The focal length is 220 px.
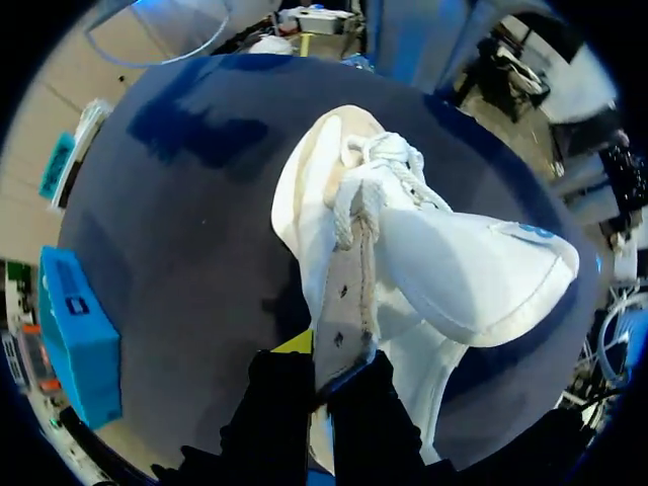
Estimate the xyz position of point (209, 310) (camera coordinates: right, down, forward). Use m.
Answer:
(-0.146, 0.081, 0.241)

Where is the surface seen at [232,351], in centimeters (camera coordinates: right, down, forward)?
(-11.4, 13.2, 23.2)

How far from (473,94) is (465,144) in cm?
159.0

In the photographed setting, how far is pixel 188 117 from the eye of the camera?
0.954ft

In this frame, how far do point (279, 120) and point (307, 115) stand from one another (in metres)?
0.041

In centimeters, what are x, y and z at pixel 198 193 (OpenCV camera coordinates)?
(-17.7, -7.7, 26.4)

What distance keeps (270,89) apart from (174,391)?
528 mm

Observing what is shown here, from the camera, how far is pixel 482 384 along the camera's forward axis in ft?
0.653

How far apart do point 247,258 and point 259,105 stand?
0.799 ft

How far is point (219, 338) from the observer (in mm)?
235

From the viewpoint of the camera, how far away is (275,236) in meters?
0.247

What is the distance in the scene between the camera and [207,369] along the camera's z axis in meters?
0.230

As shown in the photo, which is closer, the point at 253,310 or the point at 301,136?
the point at 253,310

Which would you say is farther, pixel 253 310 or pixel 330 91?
pixel 330 91

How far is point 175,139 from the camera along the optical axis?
0.286m

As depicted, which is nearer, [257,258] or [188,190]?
[257,258]

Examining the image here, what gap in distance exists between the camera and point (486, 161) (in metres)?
0.242

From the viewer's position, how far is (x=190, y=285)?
24.7 cm

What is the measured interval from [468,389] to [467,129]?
1.314 feet

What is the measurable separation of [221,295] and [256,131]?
234 millimetres

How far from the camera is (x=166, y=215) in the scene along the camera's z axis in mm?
265
